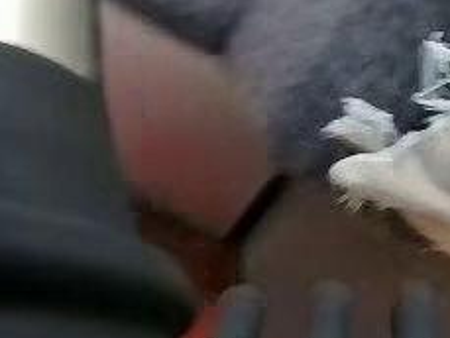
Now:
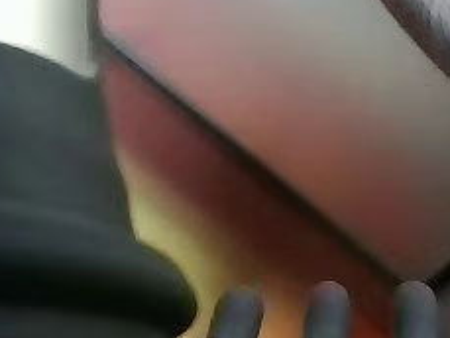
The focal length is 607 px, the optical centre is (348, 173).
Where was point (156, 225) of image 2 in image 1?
out of view
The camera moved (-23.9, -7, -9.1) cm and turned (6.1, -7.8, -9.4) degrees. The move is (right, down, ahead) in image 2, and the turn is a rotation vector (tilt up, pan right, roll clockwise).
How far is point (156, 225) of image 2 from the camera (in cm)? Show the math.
Same point in image 1: out of view, so can't triangulate
Depth by eye ≈ 93.8 cm
